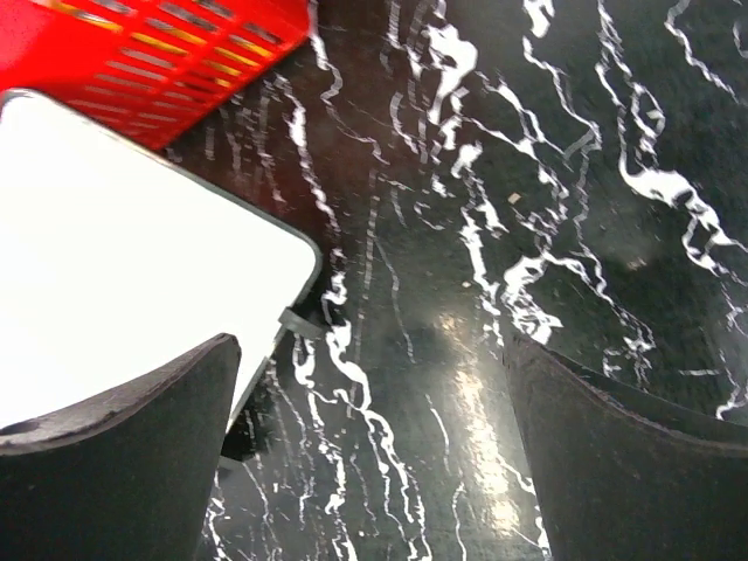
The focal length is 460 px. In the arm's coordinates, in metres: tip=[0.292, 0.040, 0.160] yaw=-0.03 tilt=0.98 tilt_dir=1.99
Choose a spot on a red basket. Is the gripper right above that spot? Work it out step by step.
Red basket: at (142, 64)
Where the gripper would land: (508, 312)
Offset right in the picture ~ -0.200 m
Offset up in the picture ~ 0.156 m
Picture right, in the arm's axes = (cos(yaw), sin(yaw)) = (cos(-0.03), sin(-0.03)) = (1.000, -0.030)
Picture up, in the arm's axes = (-sin(yaw), cos(yaw)) = (0.030, 1.000)
Move = offset right * picture right + offset up * picture up = -0.200 * (1.000, -0.030) + 0.156 * (0.030, 1.000) = (-0.195, 0.162) m
Target = tip + move = (0.292, 0.040) + (-0.195, 0.162) = (0.097, 0.202) m
Length of the move = sqrt((-0.195)**2 + 0.162**2) = 0.254 m
Lined up (within 0.02 m)? 0.254 >= 0.02, so no
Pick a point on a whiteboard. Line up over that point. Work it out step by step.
Whiteboard: at (133, 262)
Where the gripper would land: (508, 312)
Offset right in the picture ~ -0.223 m
Offset up in the picture ~ 0.031 m
Picture right, in the arm's axes = (cos(yaw), sin(yaw)) = (cos(-0.03), sin(-0.03)) = (1.000, -0.030)
Picture up, in the arm's axes = (-sin(yaw), cos(yaw)) = (0.030, 1.000)
Move = offset right * picture right + offset up * picture up = -0.223 * (1.000, -0.030) + 0.031 * (0.030, 1.000) = (-0.222, 0.038) m
Target = tip + move = (0.292, 0.040) + (-0.222, 0.038) = (0.070, 0.078) m
Length of the move = sqrt((-0.222)**2 + 0.038**2) = 0.225 m
Lined up already (within 0.02 m)? 0.225 >= 0.02, so no
